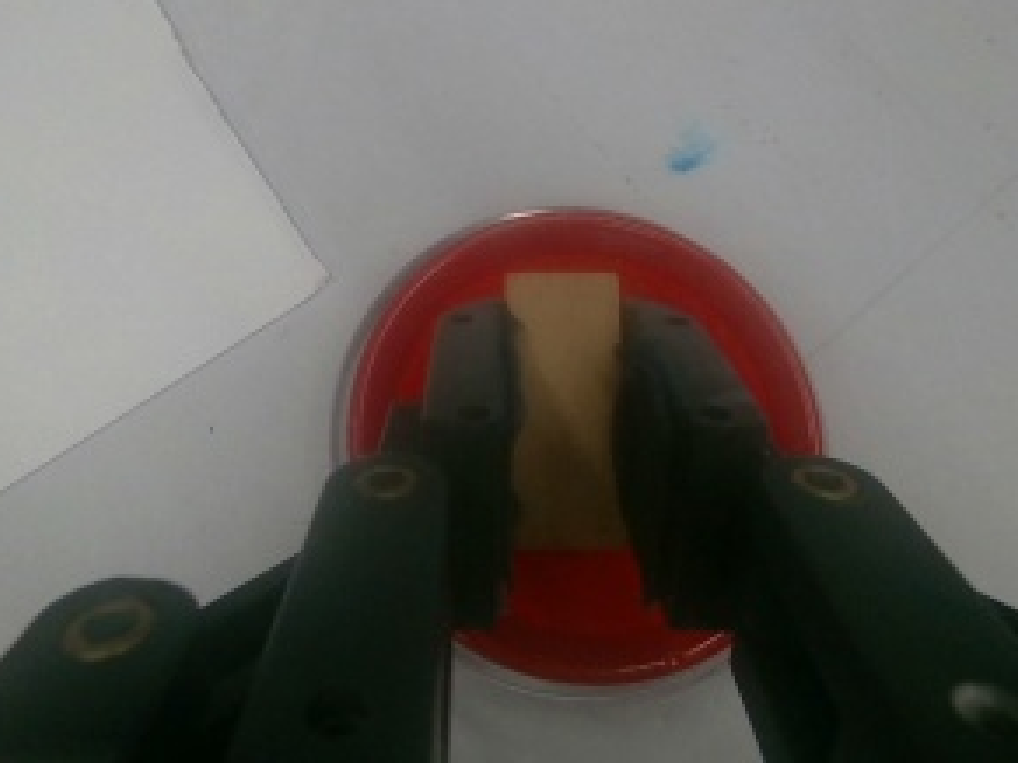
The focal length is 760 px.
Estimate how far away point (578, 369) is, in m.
0.101
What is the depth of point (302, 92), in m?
0.152
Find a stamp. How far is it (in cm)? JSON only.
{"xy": [564, 425], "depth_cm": 9.9}
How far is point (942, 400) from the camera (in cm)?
14.4
